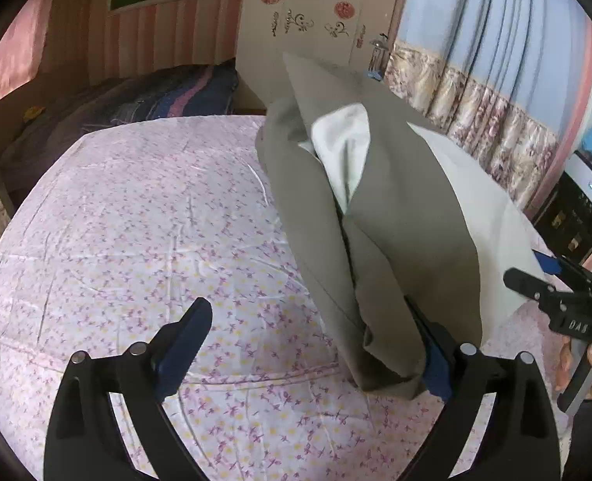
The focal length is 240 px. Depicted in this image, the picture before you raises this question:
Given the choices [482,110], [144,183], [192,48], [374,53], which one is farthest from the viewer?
[192,48]

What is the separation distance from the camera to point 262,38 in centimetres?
179.7

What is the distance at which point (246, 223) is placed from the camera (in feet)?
0.768

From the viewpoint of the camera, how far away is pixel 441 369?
0.203 feet

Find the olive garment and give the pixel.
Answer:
[398, 227]

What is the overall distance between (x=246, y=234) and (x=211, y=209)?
0.174ft

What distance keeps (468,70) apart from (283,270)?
0.729 meters

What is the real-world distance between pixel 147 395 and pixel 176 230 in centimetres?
19.2

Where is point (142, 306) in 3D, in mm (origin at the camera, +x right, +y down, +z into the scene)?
(-122, 52, 157)

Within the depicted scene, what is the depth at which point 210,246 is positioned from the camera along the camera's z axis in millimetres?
208

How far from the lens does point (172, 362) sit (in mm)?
69

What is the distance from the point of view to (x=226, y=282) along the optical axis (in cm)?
18.6

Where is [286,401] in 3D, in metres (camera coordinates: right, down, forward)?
(-0.007, 0.104, 0.130)

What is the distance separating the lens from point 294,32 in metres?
1.785

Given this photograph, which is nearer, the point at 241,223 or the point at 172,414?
the point at 172,414

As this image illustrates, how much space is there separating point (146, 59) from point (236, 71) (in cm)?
151.4

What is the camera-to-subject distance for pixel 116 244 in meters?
0.189

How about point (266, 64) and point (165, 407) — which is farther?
point (266, 64)
